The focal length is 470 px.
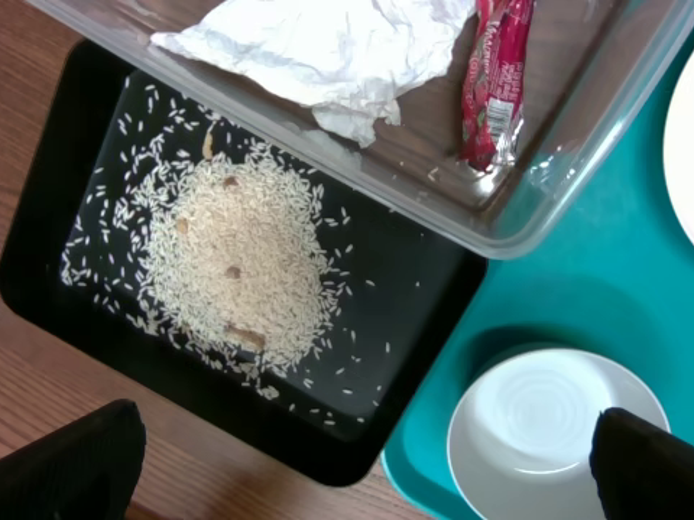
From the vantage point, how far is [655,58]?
0.540 ft

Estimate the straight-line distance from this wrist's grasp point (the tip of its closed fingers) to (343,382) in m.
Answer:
0.234

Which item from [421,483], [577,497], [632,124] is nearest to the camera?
[632,124]

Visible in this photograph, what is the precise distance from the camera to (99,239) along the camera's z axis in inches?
13.45

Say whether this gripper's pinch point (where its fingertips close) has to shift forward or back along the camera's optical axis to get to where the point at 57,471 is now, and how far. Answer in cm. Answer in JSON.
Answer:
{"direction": "back", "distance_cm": 2.3}

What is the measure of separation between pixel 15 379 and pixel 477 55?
1.318ft

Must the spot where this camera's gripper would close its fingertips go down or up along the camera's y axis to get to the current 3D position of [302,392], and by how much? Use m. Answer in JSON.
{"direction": "down", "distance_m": 0.059}

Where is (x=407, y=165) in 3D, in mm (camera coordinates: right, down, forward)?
(38, -59, 290)

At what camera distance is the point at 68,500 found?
0.250ft

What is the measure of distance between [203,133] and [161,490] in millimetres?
270

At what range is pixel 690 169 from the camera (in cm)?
24.8

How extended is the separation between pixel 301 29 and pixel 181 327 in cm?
21.5

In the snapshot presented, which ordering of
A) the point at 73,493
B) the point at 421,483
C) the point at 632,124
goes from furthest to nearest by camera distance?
1. the point at 421,483
2. the point at 632,124
3. the point at 73,493

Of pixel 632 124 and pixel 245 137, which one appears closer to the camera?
pixel 632 124

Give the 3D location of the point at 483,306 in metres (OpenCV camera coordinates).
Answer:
(0.088, 0.030, 0.298)

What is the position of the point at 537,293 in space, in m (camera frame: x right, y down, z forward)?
(0.120, 0.021, 0.290)

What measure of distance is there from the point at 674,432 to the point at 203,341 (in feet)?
1.052

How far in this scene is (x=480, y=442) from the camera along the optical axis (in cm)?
30.2

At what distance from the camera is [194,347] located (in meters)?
0.341

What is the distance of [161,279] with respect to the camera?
336mm

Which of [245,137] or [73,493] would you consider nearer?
[73,493]

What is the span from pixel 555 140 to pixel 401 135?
90 millimetres

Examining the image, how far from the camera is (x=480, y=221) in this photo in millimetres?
282

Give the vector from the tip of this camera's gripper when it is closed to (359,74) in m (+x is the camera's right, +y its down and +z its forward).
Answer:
(0.002, -0.134, 0.158)

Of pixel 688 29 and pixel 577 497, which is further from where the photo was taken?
pixel 577 497

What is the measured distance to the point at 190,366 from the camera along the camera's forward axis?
34.2cm

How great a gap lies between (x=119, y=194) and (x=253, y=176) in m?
0.099
